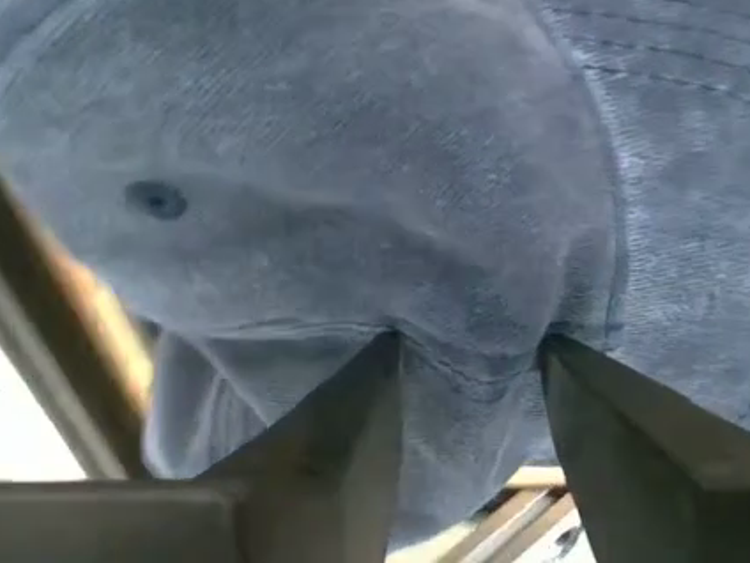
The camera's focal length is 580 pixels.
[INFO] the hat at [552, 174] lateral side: right
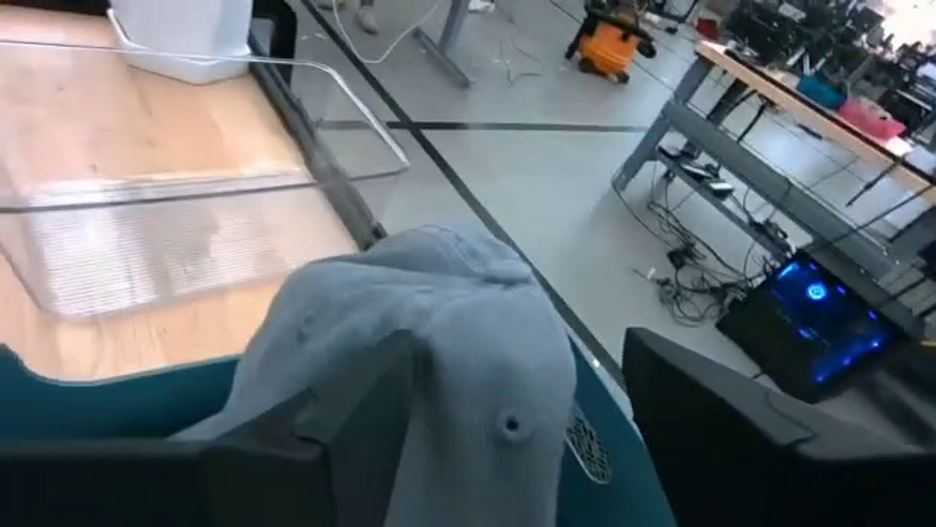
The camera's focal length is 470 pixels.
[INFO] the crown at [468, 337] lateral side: left
